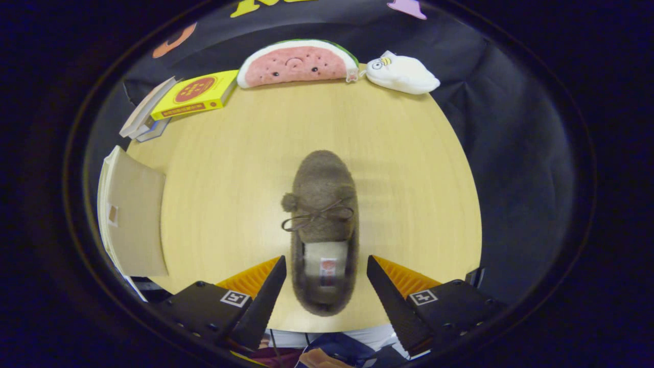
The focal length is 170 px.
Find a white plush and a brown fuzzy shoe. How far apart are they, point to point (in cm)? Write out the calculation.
White plush: at (403, 74), depth ≈ 27.8 cm
Brown fuzzy shoe: at (324, 230), depth ≈ 15.8 cm
Offset across the image ≈ 40.4 cm
Depth offset = 27.8 - 15.8 = 12.0 cm
Straight-line distance = sqrt(offset across the image^2 + depth offset^2) = sqrt(40.4^2 + 12.0^2) = 42.1 cm
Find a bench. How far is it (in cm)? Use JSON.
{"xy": [409, 179], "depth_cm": 27.3}
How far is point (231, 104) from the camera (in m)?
0.307
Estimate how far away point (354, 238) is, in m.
0.166
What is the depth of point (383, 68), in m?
0.286
